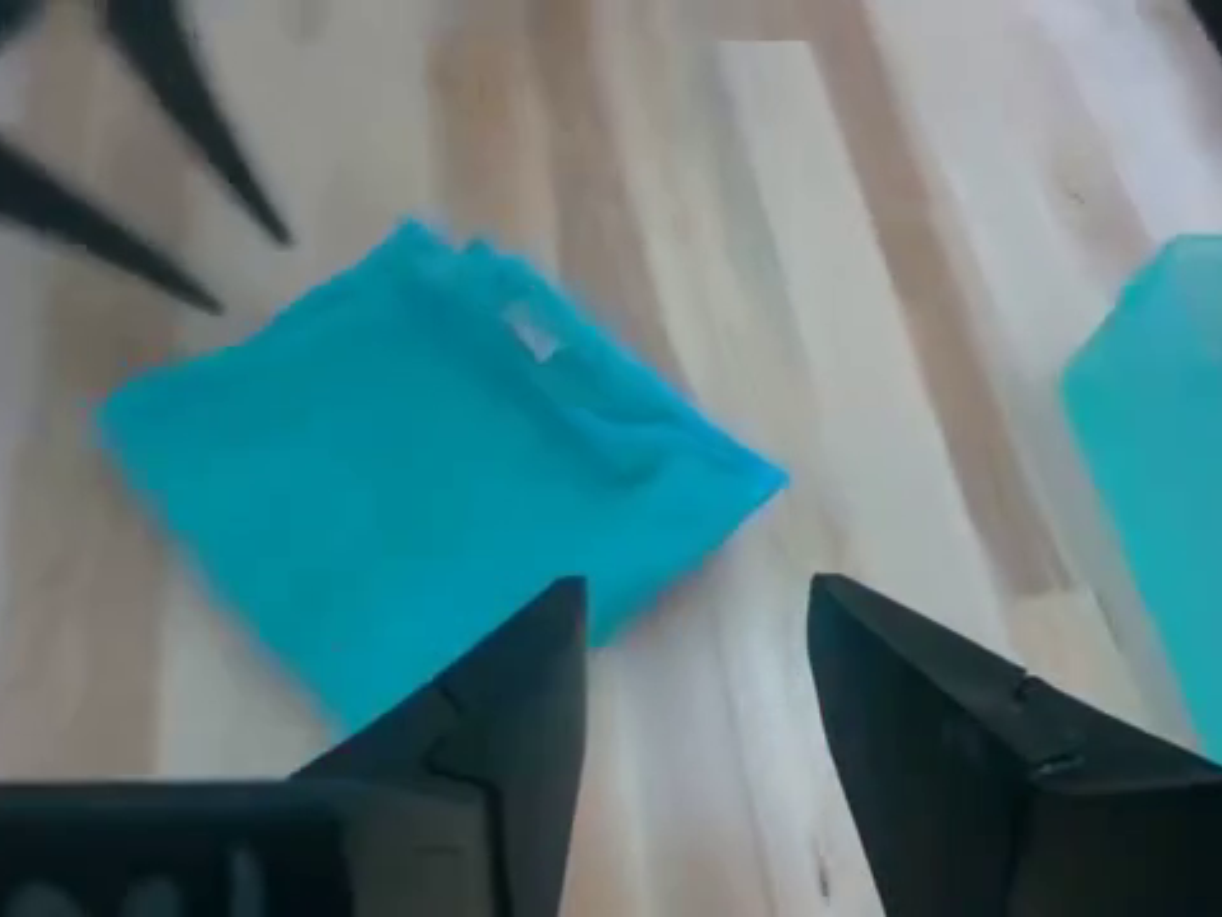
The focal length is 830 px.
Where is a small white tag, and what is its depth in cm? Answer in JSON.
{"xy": [533, 334], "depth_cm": 29.0}
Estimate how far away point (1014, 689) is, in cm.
7.1
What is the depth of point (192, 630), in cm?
23.9
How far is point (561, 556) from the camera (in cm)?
25.7
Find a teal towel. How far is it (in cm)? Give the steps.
Pixel: (426, 454)
Edges: (243, 616), (592, 323)
Apparent size = sqrt((592 - 243)**2 + (616 - 323)**2) = 456 px
True size ~ 14.7 cm
Distance from the camera = focal length * true size / apparent size = 830 * 14.7 / 456 = 26.8 cm
